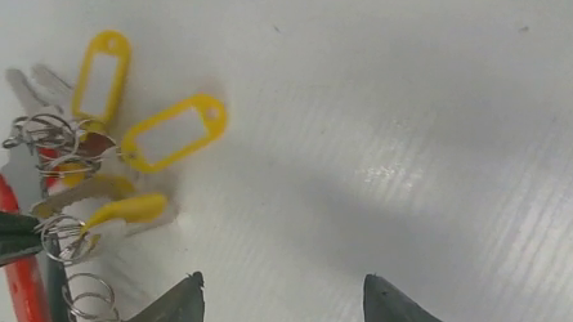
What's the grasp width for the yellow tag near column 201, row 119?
The yellow tag near column 201, row 119 measures 2.3 cm across.
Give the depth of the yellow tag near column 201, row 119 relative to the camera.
The z-distance from the camera to the yellow tag near column 201, row 119 is 23.0 cm.
